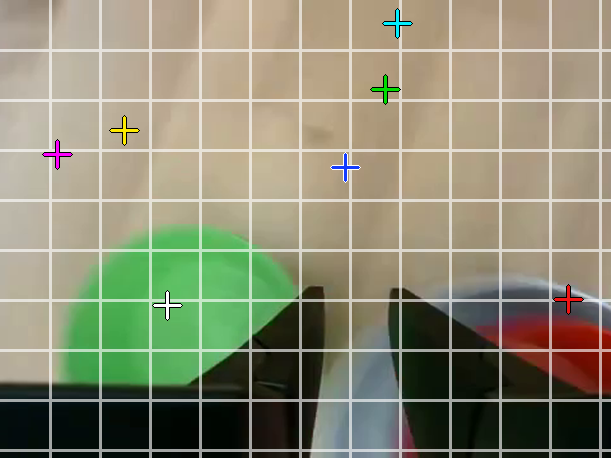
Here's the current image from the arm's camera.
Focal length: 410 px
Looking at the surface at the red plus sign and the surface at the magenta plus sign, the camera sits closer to the surface at the red plus sign.
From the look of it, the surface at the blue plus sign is ten inches from the camera.
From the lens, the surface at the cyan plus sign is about ten inches away.
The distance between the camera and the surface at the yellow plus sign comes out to ten inches.
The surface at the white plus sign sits ten inches from the camera.
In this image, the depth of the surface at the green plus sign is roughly ten inches.
